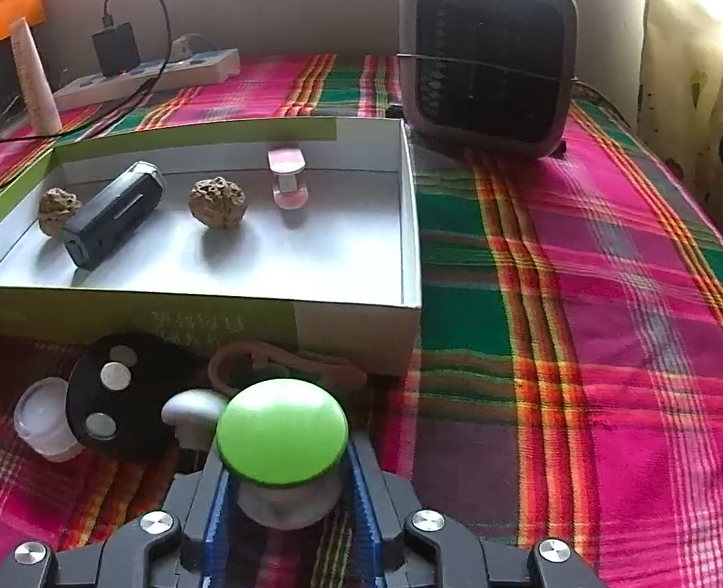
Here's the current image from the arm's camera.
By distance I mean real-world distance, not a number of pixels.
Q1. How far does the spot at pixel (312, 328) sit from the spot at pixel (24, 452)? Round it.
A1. 0.12 m.

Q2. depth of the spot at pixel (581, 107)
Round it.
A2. 0.41 m.

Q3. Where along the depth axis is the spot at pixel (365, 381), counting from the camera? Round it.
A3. 0.14 m.

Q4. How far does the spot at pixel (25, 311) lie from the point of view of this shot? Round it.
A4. 0.14 m.

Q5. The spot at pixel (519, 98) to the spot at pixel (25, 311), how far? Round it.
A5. 0.30 m.

